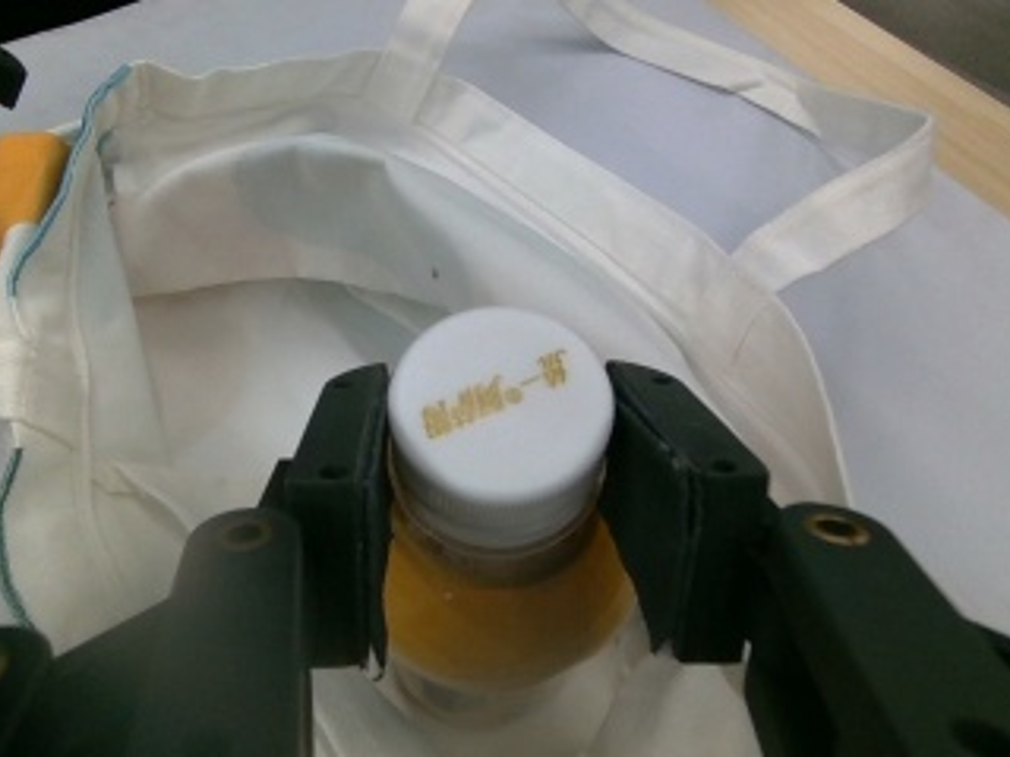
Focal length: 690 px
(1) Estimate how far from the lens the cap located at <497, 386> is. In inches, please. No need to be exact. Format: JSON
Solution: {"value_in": 4}
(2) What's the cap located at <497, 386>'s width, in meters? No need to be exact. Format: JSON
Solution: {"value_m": 0.03}
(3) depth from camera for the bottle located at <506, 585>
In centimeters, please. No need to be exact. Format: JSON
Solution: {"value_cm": 10}
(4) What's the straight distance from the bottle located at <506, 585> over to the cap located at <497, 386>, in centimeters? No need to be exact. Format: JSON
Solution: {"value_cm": 3}
